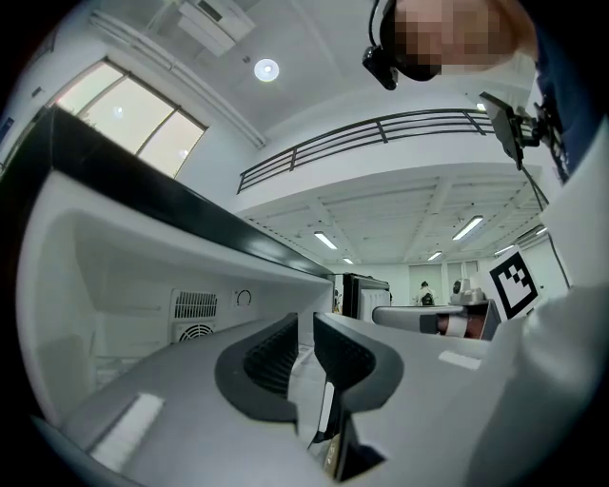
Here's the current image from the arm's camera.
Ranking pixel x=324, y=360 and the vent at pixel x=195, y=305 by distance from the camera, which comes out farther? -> the vent at pixel x=195, y=305
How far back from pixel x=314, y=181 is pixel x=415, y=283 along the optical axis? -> ~2.99 m
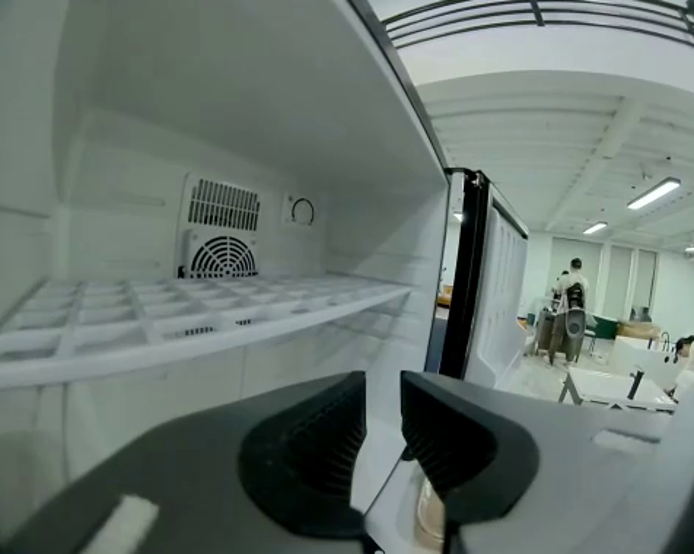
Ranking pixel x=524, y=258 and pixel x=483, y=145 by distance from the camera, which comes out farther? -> pixel x=483, y=145
